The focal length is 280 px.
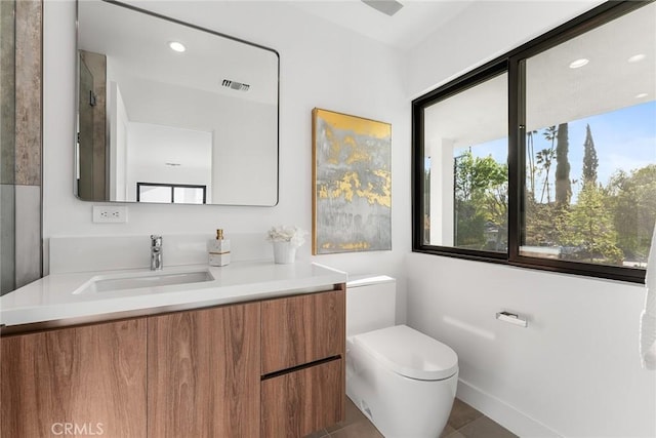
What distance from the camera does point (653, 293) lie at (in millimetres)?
832

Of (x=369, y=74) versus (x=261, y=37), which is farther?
(x=369, y=74)

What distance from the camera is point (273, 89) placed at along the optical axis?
1.64 metres

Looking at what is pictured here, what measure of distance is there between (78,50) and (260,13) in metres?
0.93

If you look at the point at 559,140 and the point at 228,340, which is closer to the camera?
the point at 228,340

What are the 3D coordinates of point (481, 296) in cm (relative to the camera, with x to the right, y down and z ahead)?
(87, 44, 159)

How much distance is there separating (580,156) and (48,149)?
2378 millimetres

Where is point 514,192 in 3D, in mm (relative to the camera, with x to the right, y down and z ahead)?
(1018, -146, 1523)

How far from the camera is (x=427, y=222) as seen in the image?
2.11 meters

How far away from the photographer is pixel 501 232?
162 centimetres

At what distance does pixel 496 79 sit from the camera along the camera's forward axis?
1.67 m

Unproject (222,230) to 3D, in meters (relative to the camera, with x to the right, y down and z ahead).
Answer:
(-0.57, 0.06, 1.50)

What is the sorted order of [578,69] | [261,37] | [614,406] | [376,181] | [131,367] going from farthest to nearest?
1. [376,181]
2. [261,37]
3. [578,69]
4. [614,406]
5. [131,367]

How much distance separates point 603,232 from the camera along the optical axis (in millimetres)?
1208

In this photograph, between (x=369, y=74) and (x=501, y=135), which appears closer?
(x=501, y=135)

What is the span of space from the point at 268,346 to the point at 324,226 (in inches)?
33.3

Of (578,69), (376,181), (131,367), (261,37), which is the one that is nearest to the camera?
(131,367)

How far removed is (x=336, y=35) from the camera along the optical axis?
1.85 m

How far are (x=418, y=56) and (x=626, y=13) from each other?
44.0 inches

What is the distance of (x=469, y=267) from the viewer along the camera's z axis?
1657mm

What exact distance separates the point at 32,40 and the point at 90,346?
127 centimetres

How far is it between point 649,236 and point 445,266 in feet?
2.98

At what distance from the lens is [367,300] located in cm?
172
